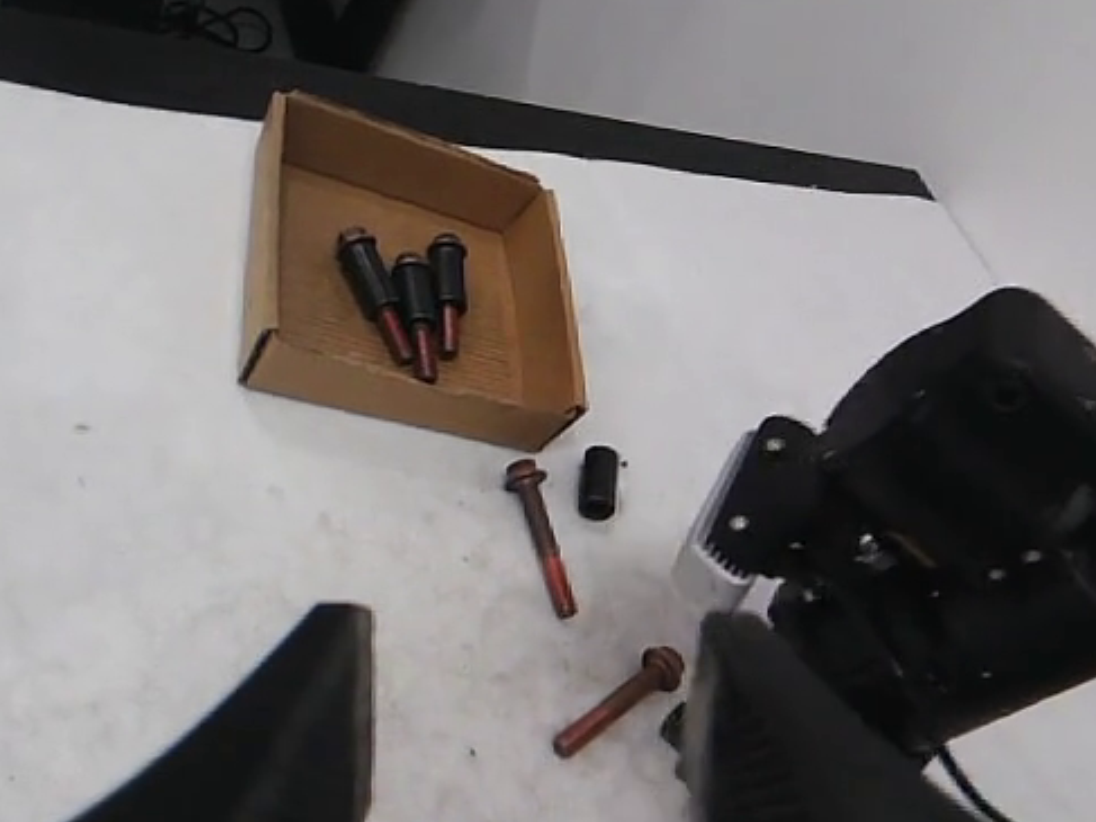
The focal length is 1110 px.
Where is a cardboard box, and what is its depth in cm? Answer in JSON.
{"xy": [266, 235], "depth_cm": 48.5}
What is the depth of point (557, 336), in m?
0.550
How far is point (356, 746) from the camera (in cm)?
10.7
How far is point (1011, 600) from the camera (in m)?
0.312
